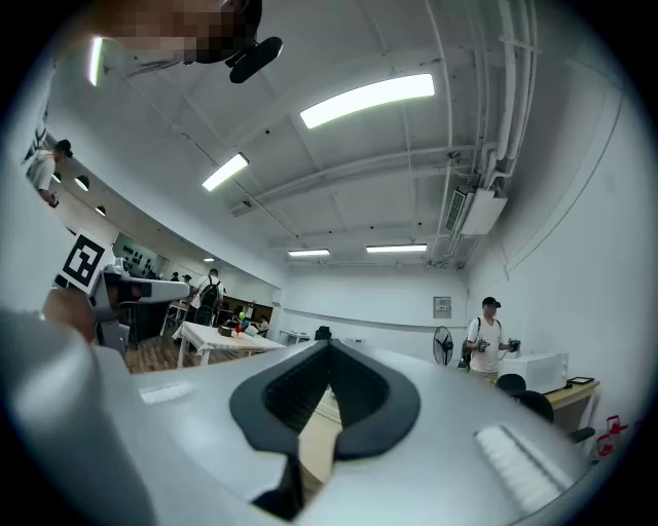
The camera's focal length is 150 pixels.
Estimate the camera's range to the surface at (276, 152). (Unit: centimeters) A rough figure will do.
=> 226 centimeters.
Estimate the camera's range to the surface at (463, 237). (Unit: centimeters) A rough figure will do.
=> 263 centimeters.
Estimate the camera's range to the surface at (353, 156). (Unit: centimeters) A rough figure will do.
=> 213 centimeters.
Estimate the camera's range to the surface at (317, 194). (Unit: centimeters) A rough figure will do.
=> 297 centimeters.
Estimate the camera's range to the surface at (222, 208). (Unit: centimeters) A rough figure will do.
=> 341 centimeters.
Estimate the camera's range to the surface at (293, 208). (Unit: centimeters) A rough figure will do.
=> 344 centimeters.
